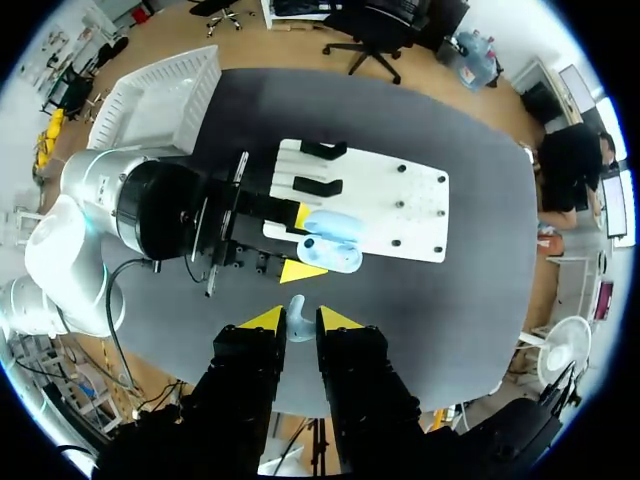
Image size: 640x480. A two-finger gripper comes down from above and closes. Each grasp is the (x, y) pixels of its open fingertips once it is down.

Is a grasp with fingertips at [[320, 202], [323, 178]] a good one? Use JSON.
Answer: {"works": true}

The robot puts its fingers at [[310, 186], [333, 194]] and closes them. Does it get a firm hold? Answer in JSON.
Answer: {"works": false, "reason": "too_narrow"}

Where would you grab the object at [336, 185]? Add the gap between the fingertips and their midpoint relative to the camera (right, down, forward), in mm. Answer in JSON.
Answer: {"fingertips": [[314, 203], [318, 176]], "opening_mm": 42, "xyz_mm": [13, -62, 302]}

